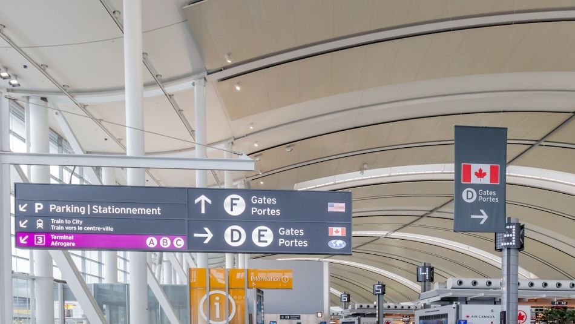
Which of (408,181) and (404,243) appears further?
(404,243)

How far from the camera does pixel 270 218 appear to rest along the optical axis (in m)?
8.16

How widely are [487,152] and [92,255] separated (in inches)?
644

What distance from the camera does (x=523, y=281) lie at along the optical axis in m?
17.3

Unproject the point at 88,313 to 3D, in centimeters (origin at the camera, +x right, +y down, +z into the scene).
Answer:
(-329, 250, 1002)

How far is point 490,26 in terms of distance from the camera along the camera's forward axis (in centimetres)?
1438

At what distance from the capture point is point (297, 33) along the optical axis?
532 inches

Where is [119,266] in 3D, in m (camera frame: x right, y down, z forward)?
(-7.96, 4.93, 28.80)

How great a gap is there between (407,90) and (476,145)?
606 cm

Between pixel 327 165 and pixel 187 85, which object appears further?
pixel 327 165

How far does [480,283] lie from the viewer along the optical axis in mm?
16734

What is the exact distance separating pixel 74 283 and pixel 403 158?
1758cm

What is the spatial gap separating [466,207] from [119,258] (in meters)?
20.3

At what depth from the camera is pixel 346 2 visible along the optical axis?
12555mm

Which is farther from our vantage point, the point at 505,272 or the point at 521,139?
the point at 521,139

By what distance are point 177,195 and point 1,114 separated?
7.83 feet

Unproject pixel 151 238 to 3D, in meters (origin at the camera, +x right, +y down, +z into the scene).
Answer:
(-1.75, 0.99, 7.84)

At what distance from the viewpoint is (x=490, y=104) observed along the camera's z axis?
1975cm

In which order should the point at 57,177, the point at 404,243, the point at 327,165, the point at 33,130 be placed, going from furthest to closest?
the point at 404,243, the point at 327,165, the point at 57,177, the point at 33,130

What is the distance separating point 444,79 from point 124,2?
432 inches

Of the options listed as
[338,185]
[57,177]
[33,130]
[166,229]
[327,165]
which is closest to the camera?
[166,229]

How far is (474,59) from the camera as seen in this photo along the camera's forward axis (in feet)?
52.2

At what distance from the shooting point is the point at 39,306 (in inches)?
567
